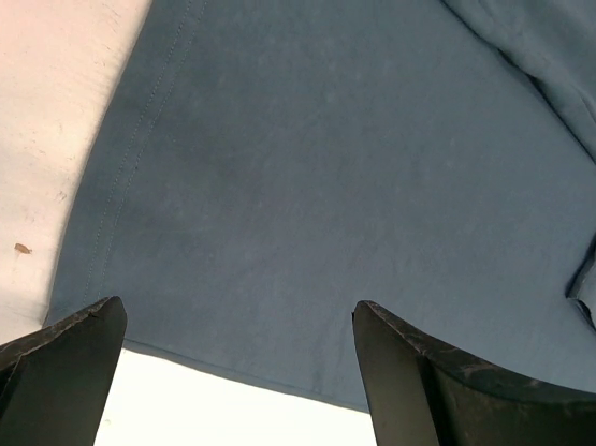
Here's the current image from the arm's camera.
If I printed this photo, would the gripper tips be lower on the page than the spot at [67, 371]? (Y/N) N
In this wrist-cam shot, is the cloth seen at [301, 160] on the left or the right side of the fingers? right
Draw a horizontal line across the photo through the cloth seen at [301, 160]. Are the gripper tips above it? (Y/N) N
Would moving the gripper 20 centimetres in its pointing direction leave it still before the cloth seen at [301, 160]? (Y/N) N
